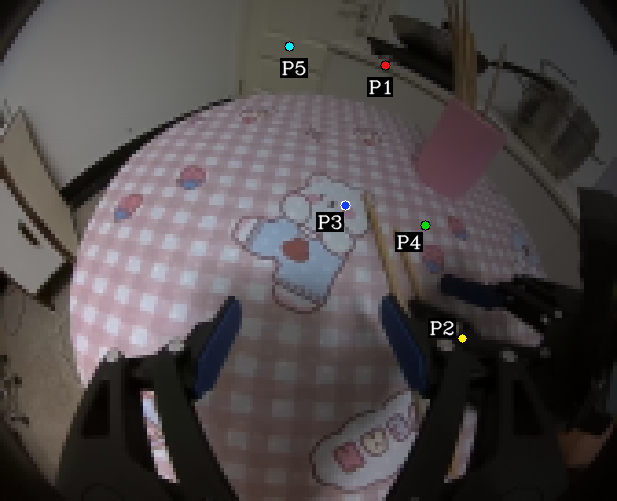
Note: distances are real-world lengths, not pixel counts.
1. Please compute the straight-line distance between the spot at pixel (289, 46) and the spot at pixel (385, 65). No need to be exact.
0.89 metres
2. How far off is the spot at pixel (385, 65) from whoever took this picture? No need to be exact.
0.41 metres
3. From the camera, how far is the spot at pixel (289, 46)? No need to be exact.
0.97 metres
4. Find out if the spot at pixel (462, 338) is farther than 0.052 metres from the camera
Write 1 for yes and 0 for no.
1
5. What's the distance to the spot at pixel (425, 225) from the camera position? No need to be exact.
0.22 metres
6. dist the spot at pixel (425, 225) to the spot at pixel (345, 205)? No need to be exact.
0.08 metres
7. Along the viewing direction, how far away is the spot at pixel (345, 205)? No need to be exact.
0.21 metres
